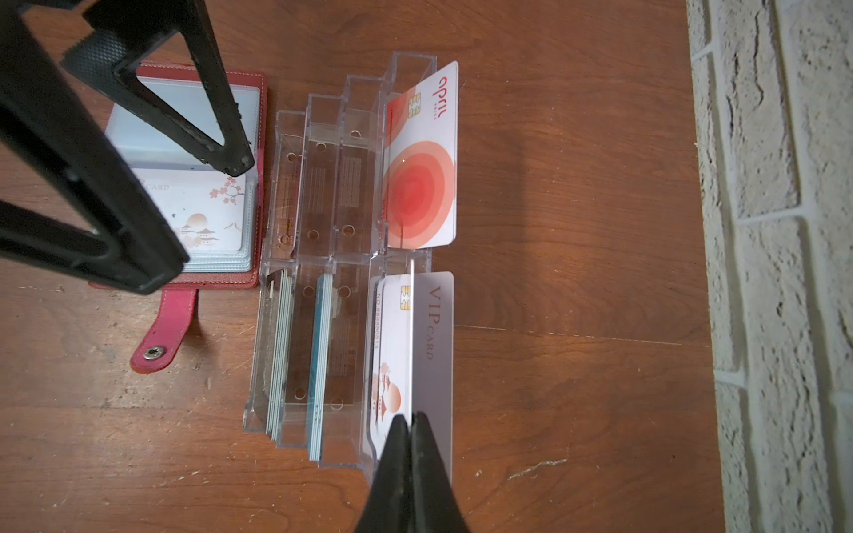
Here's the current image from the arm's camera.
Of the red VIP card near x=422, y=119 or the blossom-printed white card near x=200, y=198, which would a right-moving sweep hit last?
the red VIP card
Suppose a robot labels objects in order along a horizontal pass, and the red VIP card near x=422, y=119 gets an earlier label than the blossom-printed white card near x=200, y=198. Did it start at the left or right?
right
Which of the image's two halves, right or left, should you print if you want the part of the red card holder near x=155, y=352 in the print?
left
